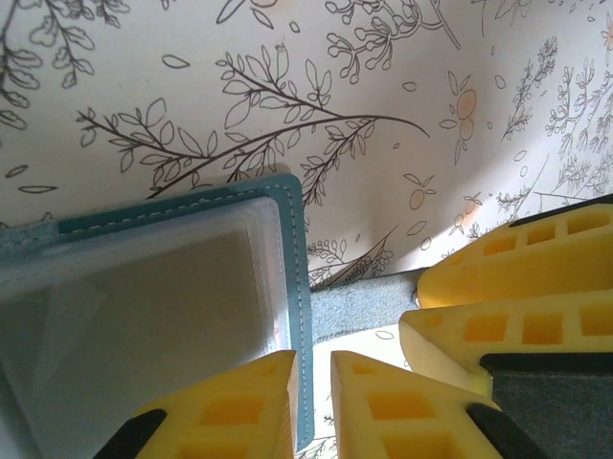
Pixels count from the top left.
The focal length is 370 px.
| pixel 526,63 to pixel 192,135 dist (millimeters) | 154 |
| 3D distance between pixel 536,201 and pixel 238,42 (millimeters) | 194 |
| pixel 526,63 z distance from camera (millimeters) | 163 |
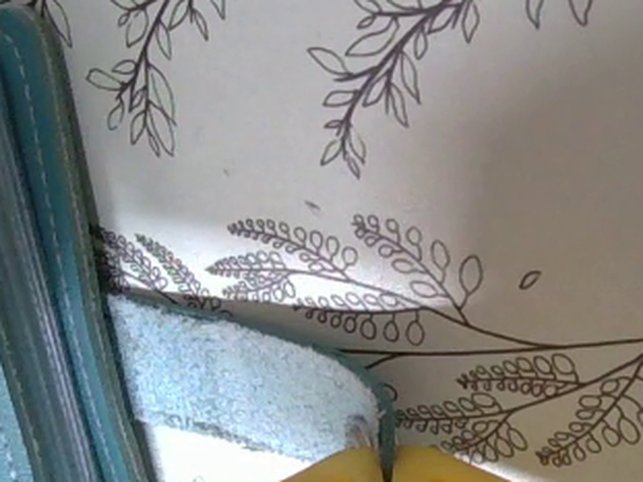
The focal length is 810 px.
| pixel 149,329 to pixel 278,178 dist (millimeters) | 33 |
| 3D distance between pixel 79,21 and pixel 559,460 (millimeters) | 81 |
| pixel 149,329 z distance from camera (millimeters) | 118 |
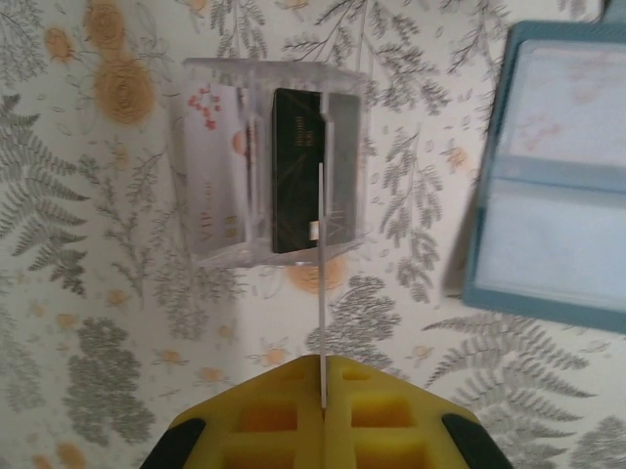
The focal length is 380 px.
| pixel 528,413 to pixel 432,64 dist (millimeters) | 230 |
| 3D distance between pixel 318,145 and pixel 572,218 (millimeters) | 146 |
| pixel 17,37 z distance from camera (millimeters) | 260 |
